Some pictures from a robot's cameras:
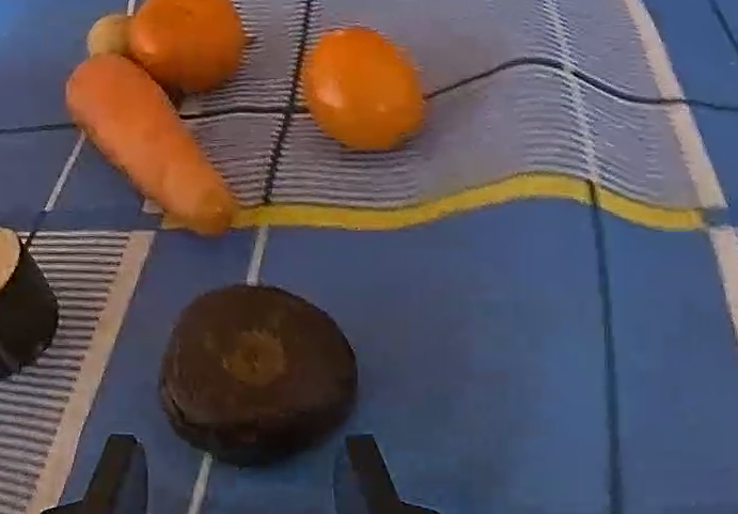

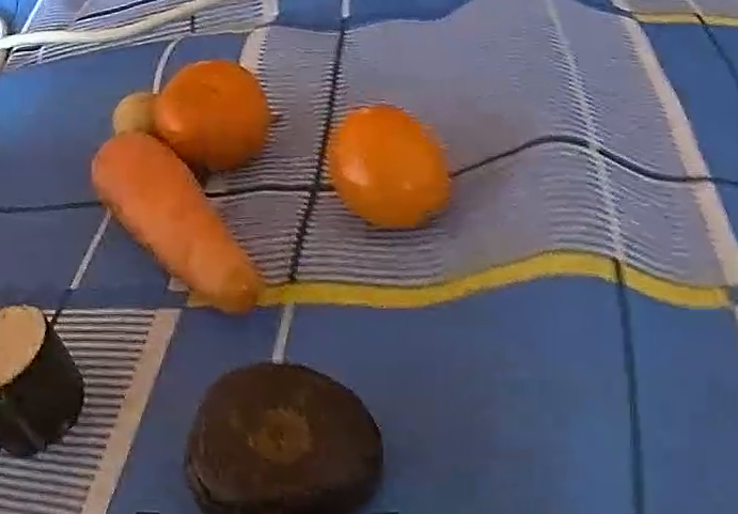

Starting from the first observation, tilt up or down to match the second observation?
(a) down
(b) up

b

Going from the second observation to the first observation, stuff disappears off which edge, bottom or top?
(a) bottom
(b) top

b

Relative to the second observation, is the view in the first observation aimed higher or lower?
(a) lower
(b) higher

a

